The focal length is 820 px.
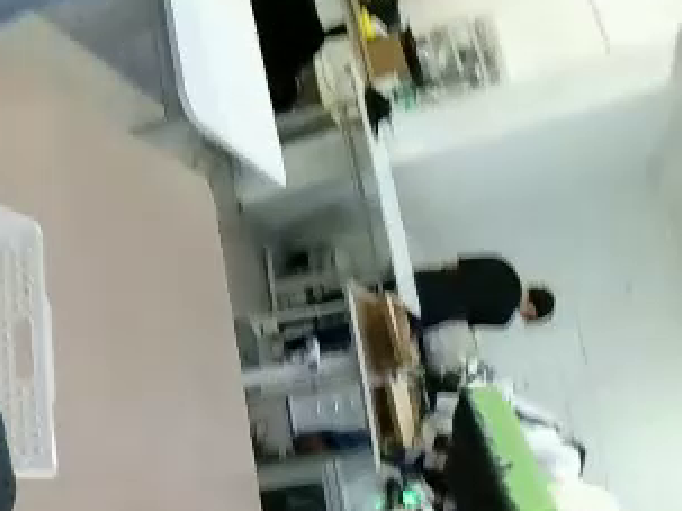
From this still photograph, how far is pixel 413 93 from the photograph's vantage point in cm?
442.1

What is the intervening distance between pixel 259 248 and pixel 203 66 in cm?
309.2

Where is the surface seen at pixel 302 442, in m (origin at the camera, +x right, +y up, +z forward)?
(-0.148, -0.802, 3.443)

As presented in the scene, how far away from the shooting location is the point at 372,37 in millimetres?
4127

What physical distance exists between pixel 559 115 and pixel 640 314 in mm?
1318

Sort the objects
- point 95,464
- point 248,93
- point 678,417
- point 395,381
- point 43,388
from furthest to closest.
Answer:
1. point 678,417
2. point 395,381
3. point 248,93
4. point 95,464
5. point 43,388

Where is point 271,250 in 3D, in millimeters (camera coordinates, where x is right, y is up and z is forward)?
(-396, 24, 4661)

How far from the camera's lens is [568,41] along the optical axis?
169.28 inches

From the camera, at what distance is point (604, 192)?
482.3 cm

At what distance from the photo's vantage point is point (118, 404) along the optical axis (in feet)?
2.827

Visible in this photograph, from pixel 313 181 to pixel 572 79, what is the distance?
5.090ft

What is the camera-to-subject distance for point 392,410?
7.997ft

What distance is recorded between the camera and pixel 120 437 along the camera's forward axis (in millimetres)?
854

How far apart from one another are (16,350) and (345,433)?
9.348 ft

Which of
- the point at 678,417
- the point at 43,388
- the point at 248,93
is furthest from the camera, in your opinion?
the point at 678,417

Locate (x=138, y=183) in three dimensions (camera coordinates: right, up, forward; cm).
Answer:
(-26.0, 9.1, 102.6)

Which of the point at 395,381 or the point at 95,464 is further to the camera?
the point at 395,381

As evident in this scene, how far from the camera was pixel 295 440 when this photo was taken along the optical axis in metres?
3.460

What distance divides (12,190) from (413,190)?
4.074 metres

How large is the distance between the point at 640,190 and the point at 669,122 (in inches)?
18.58

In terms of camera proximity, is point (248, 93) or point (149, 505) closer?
point (149, 505)

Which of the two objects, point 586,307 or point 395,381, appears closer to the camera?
point 395,381

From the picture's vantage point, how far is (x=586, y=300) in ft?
15.736
